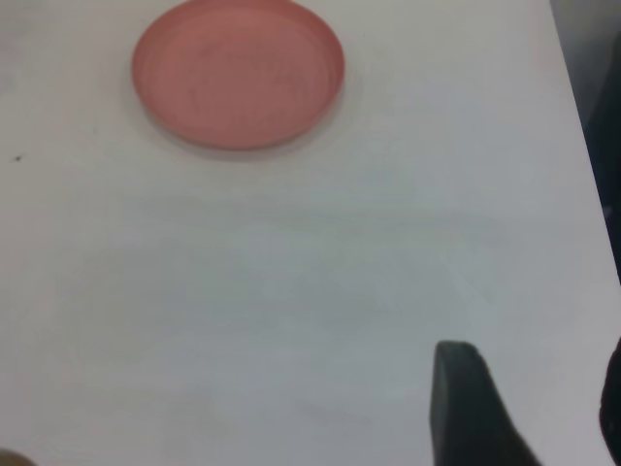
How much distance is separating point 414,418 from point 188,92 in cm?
36.1

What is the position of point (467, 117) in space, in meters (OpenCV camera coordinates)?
(0.157, -0.117, 0.576)

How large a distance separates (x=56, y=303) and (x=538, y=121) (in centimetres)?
46.3

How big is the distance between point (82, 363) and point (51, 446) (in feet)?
0.195

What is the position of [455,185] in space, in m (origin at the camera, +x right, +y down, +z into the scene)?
(0.136, -0.047, 0.534)

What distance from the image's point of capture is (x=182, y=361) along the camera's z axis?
1.453 ft

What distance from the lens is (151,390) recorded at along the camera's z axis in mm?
431

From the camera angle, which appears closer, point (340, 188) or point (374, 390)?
point (374, 390)

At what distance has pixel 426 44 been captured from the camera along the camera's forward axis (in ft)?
2.052

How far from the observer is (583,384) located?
17.48 inches

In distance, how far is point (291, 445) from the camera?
1.364 ft

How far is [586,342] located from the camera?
46.1 centimetres

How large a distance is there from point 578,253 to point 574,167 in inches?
3.68

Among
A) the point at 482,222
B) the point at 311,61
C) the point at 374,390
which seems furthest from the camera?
the point at 311,61

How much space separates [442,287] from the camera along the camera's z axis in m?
0.481

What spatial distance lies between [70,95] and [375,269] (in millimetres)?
336

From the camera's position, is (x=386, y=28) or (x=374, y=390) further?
(x=386, y=28)

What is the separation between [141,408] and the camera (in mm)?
425

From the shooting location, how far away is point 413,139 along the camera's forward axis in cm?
55.9

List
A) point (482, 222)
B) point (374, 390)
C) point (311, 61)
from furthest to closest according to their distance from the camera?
point (311, 61) > point (482, 222) > point (374, 390)

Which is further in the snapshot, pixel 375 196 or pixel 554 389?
pixel 375 196

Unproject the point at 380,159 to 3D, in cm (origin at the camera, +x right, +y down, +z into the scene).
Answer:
(7.0, -7.3, 54.6)

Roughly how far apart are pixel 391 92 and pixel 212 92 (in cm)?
17.7
